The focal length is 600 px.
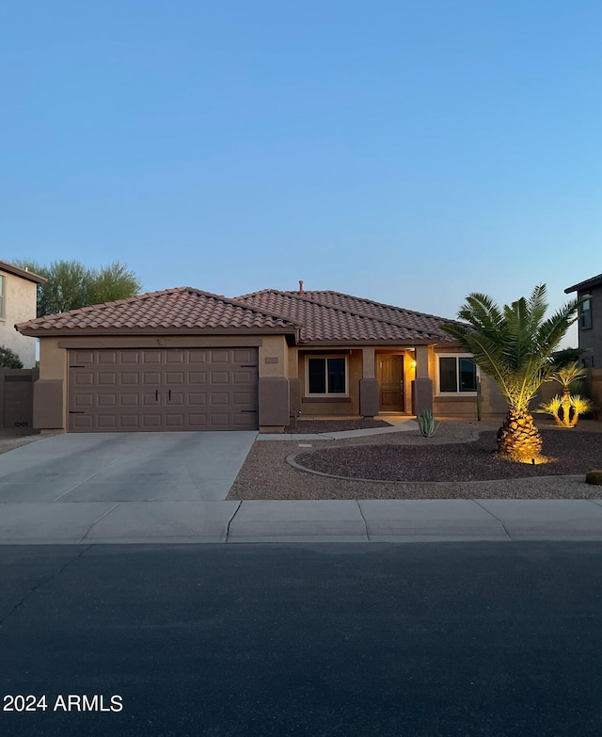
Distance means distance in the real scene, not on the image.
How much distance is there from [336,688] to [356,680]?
0.17m

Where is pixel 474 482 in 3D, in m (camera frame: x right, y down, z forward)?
(2.97, 1.95, 10.28)

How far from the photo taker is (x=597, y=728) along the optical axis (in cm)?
336

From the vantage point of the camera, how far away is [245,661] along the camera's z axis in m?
4.17

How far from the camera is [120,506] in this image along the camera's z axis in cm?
898

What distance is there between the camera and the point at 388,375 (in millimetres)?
25094

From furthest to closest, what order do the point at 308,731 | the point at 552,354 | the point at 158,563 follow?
the point at 552,354 > the point at 158,563 > the point at 308,731

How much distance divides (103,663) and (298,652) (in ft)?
4.45

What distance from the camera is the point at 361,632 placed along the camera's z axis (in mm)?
4656

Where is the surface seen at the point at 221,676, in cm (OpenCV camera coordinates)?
(-52, 203, 396)

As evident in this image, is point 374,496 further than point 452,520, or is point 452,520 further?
point 374,496

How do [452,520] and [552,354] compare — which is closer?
[452,520]

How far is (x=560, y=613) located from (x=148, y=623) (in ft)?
11.2

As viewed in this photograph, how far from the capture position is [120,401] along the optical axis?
695 inches

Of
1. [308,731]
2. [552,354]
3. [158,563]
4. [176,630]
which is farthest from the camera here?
[552,354]

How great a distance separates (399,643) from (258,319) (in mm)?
14287

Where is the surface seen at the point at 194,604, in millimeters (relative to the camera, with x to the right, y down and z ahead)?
(-936, 2070, 5270)

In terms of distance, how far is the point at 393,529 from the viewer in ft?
25.5

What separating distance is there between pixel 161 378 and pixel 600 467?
1171 cm

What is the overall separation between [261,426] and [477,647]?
523 inches

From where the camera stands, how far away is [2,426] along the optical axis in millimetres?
19953

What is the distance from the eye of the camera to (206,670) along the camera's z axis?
4.05 meters
